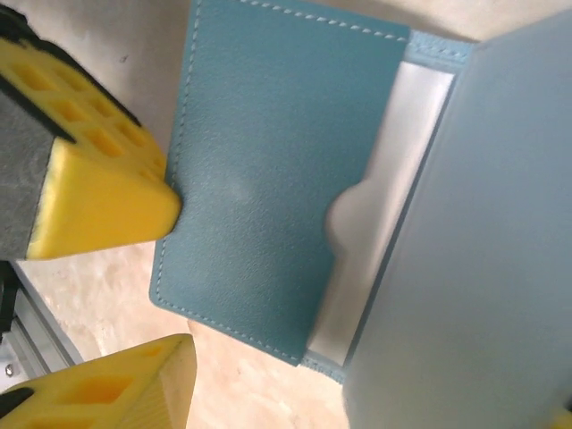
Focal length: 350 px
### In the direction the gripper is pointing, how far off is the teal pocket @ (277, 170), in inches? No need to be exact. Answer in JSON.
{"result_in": 1}

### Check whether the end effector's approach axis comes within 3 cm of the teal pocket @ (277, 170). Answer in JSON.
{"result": false}

